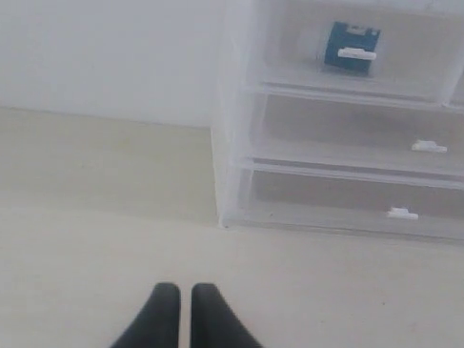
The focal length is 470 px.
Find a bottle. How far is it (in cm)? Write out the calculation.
Position in the image: (350, 42)
Edge pixels: (327, 43), (375, 54)
Size in pixels = √((375 - 327)² + (54 - 43)²) = 49 px
Actual size ≈ 4.1 cm
Distance = focal length × actual size / size in pixels = 470 × 4.1 / 49 = 39.3 cm
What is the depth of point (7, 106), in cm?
67.5
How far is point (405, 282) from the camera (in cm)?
42.7
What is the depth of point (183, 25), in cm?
60.4
